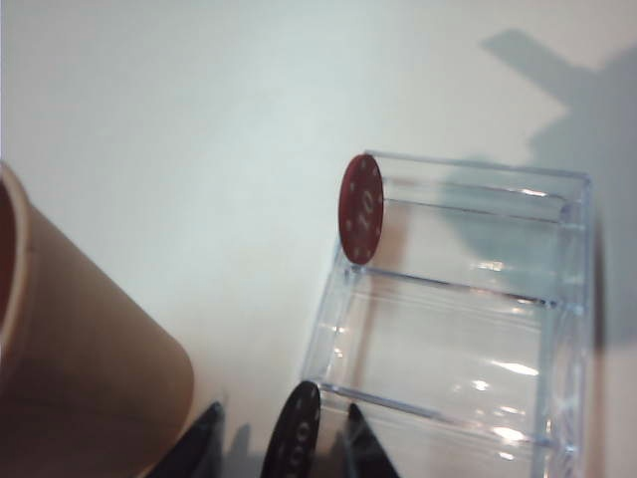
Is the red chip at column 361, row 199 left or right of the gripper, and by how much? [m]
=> Right by 0.020 m
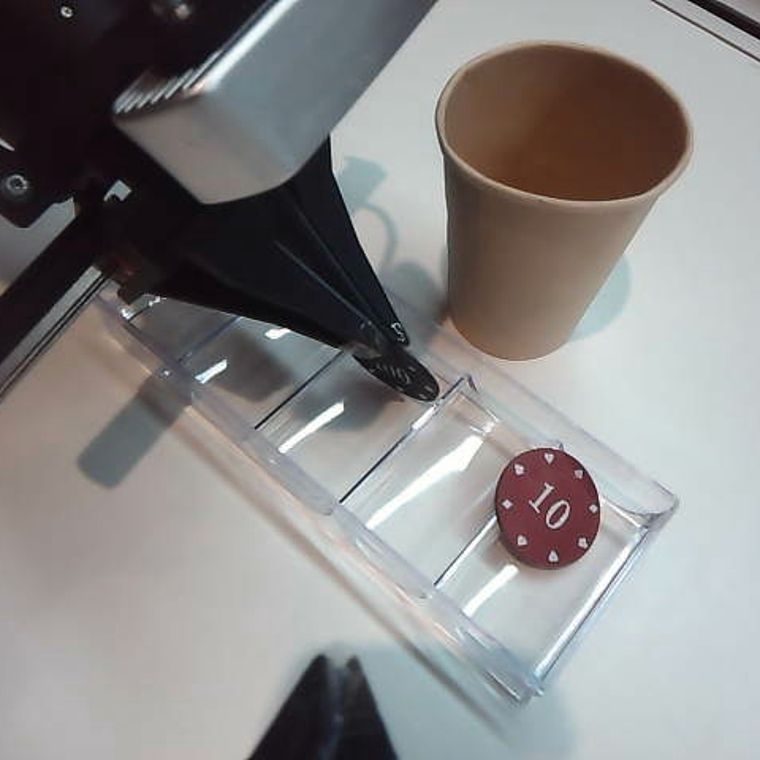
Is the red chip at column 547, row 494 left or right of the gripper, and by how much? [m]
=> Right by 0.054 m
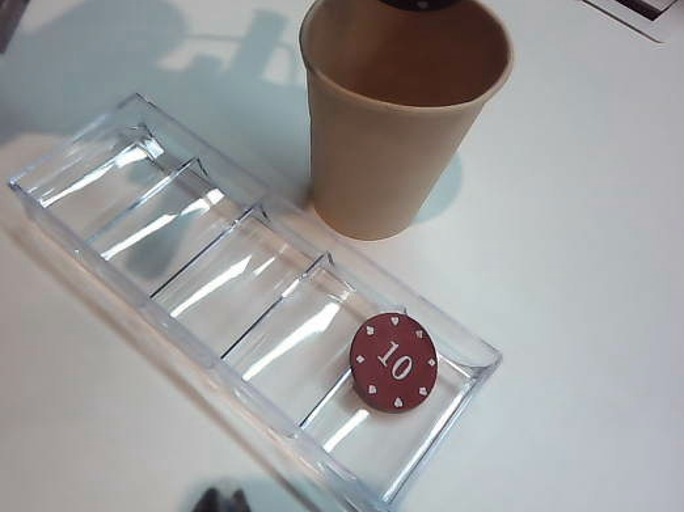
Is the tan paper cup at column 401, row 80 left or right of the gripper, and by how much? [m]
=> Right by 0.059 m
